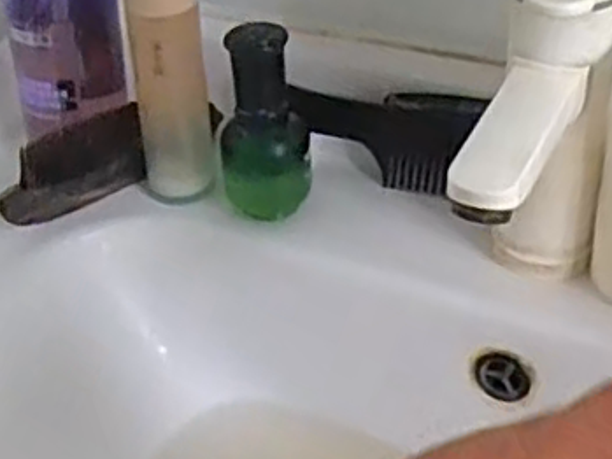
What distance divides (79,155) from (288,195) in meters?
0.125

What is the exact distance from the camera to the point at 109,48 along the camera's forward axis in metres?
0.580

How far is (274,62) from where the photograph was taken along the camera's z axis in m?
0.515

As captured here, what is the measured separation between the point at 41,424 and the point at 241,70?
0.219m

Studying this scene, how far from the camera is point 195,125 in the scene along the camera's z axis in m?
0.565

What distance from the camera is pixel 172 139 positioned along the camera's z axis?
0.564 meters

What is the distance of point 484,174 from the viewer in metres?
0.395

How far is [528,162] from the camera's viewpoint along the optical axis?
1.308 ft

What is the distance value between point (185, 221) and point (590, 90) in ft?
0.781

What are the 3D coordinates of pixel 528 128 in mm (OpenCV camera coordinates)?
(88, -41, 407)

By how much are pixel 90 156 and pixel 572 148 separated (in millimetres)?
268

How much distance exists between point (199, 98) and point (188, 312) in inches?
4.91

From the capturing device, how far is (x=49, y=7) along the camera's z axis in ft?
1.800

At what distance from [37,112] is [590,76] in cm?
31.0

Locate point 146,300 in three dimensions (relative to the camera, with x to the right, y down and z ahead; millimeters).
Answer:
(-93, 40, 565)

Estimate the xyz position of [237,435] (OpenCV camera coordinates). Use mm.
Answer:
(-37, 107, 524)

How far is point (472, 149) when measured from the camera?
0.404 m

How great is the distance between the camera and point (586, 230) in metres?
0.503
